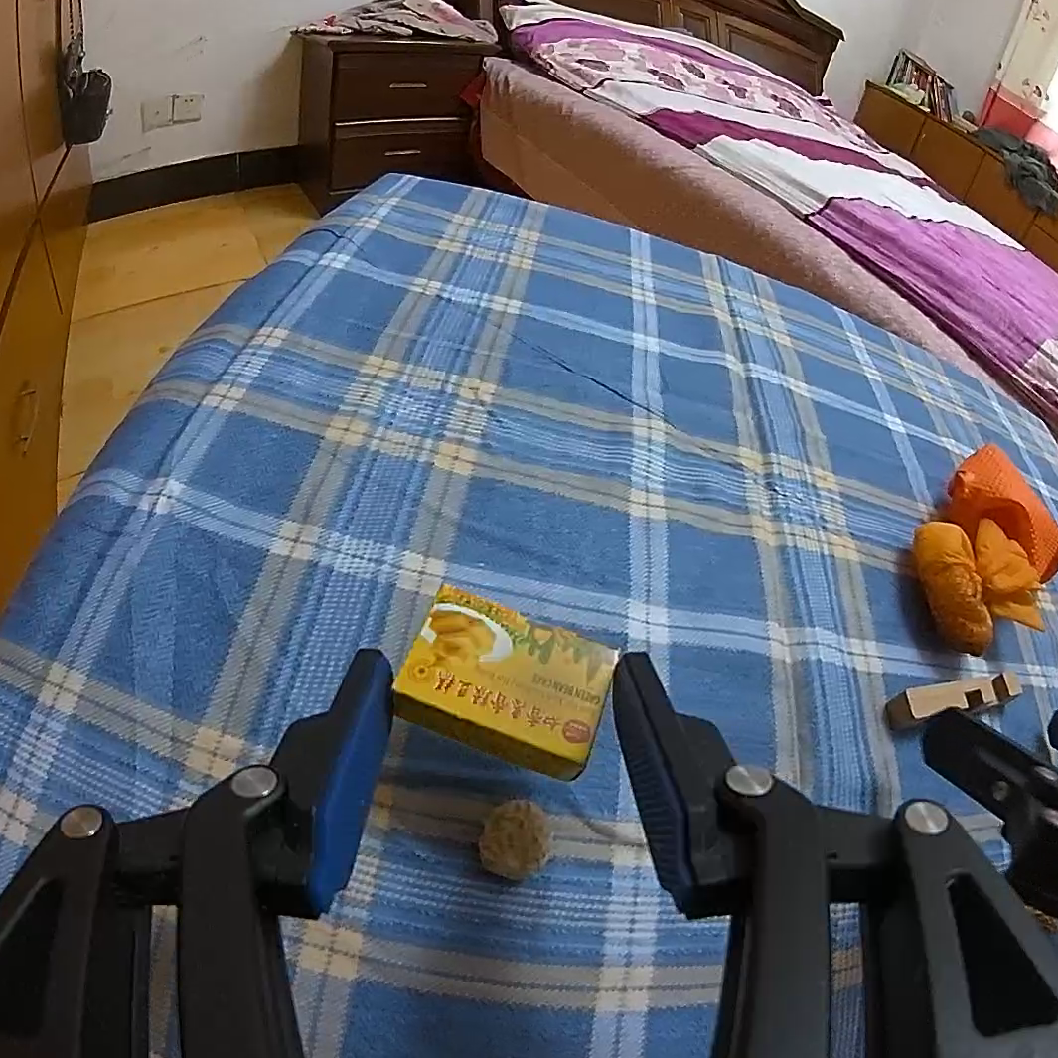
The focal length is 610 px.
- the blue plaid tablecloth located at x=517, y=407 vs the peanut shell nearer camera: the peanut shell
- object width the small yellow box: 0.039 m
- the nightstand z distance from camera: 1.283 m
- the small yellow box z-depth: 0.114 m
